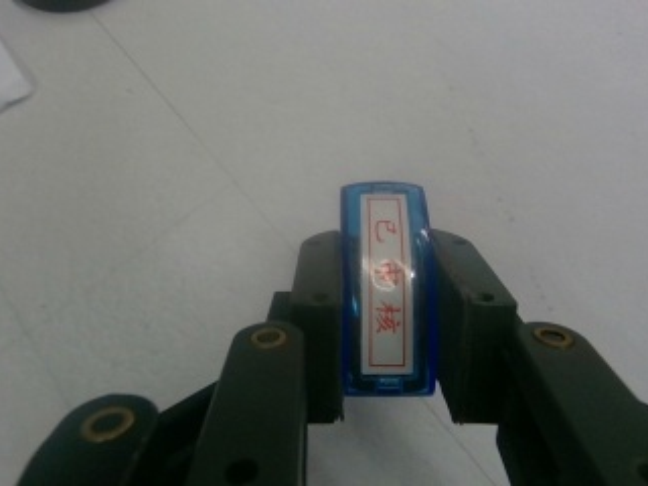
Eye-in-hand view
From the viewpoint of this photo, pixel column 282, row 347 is 6.9 cm away.
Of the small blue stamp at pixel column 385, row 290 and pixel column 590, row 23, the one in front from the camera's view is the small blue stamp at pixel column 385, row 290.
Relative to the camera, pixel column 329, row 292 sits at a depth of 8.0 cm.
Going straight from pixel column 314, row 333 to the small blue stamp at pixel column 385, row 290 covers 2.2 cm.
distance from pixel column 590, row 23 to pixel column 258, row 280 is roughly 18.5 cm
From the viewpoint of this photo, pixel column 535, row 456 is 6.4 cm away.
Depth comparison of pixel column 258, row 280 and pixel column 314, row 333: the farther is pixel column 258, row 280.
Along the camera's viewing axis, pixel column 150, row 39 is 20.2 cm out.
